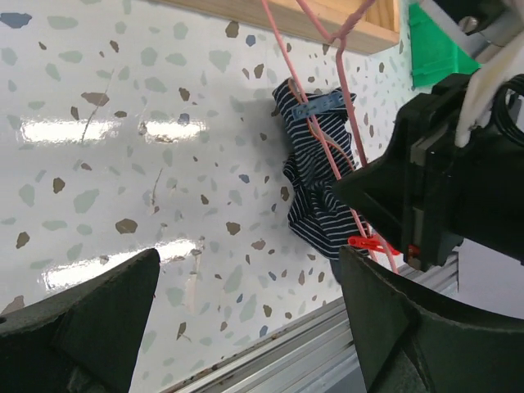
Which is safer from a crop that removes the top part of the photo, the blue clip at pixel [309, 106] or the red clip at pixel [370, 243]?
The red clip
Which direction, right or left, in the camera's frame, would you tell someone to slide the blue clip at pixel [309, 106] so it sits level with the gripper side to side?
Left
